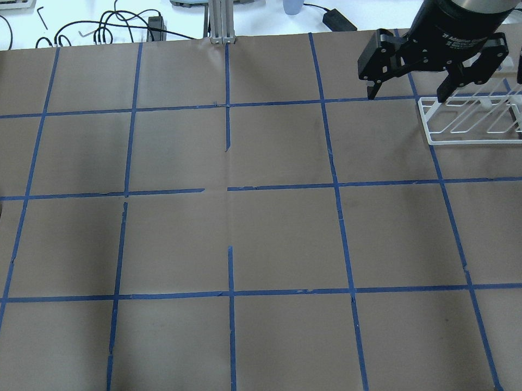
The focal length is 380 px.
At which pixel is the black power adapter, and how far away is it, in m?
(333, 19), 1.164 m
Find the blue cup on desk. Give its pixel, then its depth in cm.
(291, 7), 118.3 cm
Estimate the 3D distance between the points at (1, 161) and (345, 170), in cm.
84.5
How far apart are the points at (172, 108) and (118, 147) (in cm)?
17.3
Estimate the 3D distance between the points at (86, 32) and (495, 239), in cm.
126.1
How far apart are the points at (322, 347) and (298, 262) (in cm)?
17.1
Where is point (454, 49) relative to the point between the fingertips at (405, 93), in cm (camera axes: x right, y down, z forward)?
-1.4, -0.9, -13.1
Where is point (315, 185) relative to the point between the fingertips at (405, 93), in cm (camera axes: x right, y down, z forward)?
-3.2, 11.5, 36.1
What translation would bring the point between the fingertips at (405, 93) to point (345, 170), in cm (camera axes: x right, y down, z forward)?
4.3, 7.8, 37.8
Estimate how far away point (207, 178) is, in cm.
90.0
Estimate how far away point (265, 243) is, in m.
0.827
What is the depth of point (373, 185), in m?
0.867
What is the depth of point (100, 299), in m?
0.798
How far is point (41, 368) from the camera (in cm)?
74.7
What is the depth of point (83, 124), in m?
0.987
